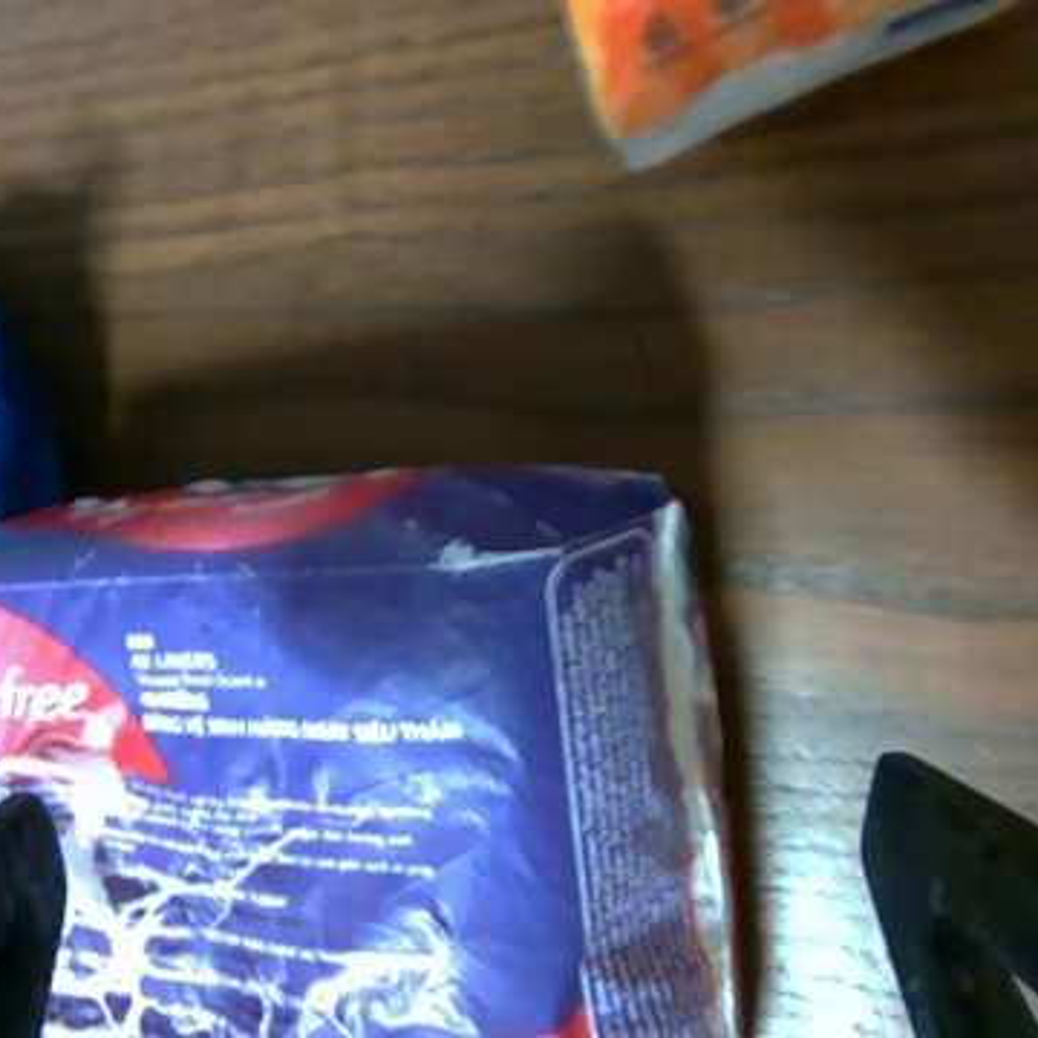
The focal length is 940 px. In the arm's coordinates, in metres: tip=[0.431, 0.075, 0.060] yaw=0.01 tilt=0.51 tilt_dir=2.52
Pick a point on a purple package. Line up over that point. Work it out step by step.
Purple package: at (338, 690)
Going straight down, the gripper lands at: (498, 789)
Gap right in the picture: about -0.021 m
Gap up in the picture: about 0.009 m
Picture right, in the arm's axes = (cos(yaw), sin(yaw)) = (cos(0.01), sin(0.01)) = (1.000, 0.010)
Picture up, in the arm's axes = (-sin(yaw), cos(yaw)) = (-0.010, 1.000)
Move = gap right * picture right + gap up * picture up = -0.021 * (1.000, 0.010) + 0.009 * (-0.010, 1.000) = (-0.021, 0.009) m
Goal = tip + move = (0.431, 0.075) + (-0.021, 0.009) = (0.410, 0.084) m
Length of the move = sqrt((-0.021)^2 + 0.009^2) = 0.023 m
Lined up before the move (within 0.02 m)? 0.023 >= 0.02, so no
